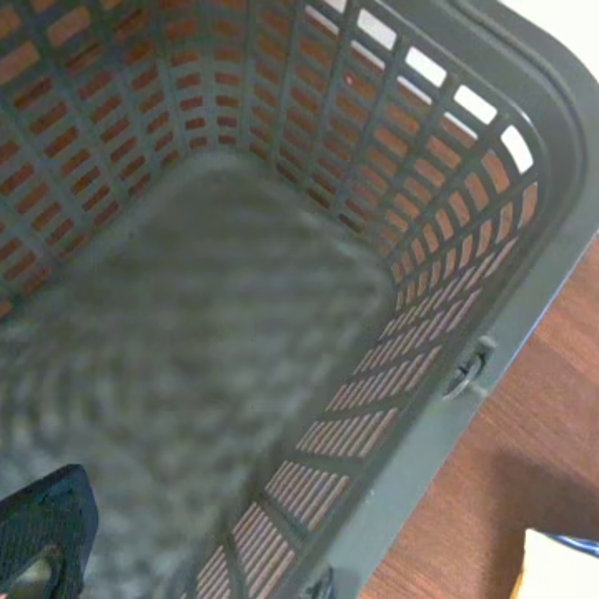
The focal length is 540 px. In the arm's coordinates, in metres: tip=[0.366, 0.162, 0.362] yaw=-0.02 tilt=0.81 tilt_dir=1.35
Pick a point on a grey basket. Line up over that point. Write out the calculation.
Grey basket: pixel (290, 185)
Where the gripper would land: (276, 487)
Error right in the image ≈ 0.002 m
Error up in the image ≈ 0.261 m
Image right, in the arm's axes = (cos(yaw), sin(yaw)) = (cos(-0.02), sin(-0.02)) = (1.000, -0.020)
Image up, in the arm's axes = (-sin(yaw), cos(yaw)) = (0.020, 1.000)
Move = error right × image right + error up × image up = 0.002 × (1.000, -0.020) + 0.261 × (0.020, 1.000) = (0.007, 0.261) m
Goal = tip + move = (0.366, 0.162) + (0.007, 0.261) = (0.373, 0.423) m
Distance to move = √(0.007² + 0.261²) = 0.261 m
Lined up already (within 0.02 m)? 0.261 ≥ 0.02, so no
